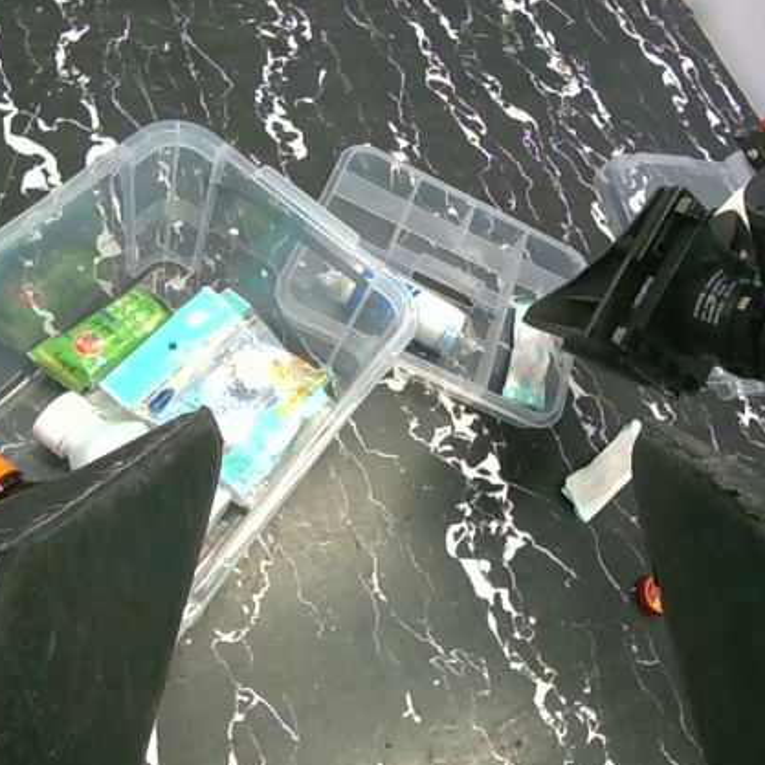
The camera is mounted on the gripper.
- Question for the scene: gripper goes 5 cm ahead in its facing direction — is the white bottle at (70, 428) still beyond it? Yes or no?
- Yes
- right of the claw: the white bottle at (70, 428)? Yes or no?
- No
